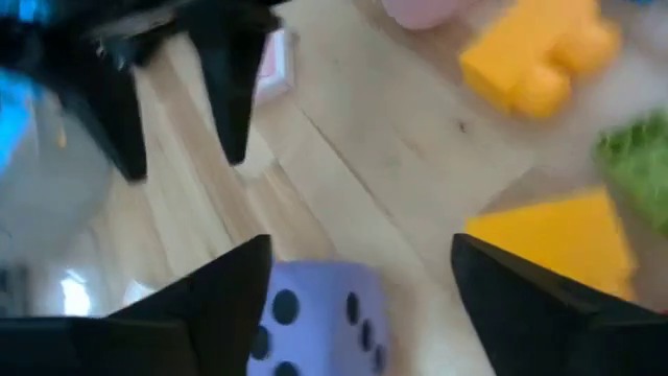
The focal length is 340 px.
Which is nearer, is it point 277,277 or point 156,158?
point 277,277

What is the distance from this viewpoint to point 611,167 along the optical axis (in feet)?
0.537

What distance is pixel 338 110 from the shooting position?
0.900 feet

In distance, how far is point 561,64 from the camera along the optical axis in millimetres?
184

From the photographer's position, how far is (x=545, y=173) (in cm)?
19.3

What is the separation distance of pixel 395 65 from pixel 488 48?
7.9 centimetres

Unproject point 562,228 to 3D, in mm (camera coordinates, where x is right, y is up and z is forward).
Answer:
(106, -17, 157)

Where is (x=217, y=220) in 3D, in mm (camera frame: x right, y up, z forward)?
(-109, -27, 311)

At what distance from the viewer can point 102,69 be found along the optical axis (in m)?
0.188

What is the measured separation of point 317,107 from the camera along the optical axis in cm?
28.6

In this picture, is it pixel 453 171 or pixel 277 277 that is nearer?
pixel 277 277

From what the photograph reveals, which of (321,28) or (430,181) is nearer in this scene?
(430,181)

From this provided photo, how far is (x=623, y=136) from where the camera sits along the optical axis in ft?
0.537

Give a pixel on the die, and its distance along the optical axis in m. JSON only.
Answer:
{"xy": [313, 320], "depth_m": 0.155}

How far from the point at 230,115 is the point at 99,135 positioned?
79mm

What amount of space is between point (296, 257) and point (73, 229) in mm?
355

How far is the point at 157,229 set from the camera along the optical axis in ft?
1.152

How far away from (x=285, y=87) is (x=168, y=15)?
14.5 cm
